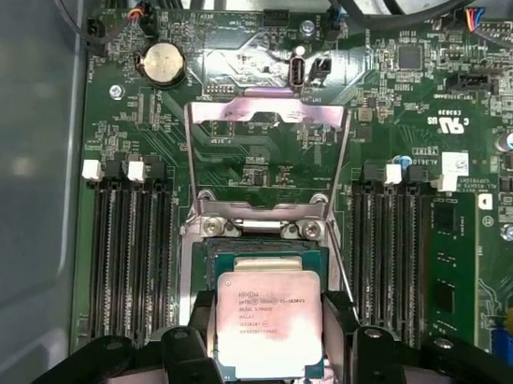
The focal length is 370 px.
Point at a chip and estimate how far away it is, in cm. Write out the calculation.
Position in the image: (410, 54)
Edges: (409, 46), (409, 69)
Apparent span = 69 - 46 = 23 px
Actual span ≈ 1.2 cm
Distance from the camera = focal length × actual span / apparent span = 370 × 1.2 / 23 = 19.3 cm
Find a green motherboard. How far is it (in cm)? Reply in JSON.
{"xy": [443, 243], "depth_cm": 16.1}
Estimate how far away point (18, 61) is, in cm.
13.7
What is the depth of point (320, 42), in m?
0.186
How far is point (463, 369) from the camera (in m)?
0.097
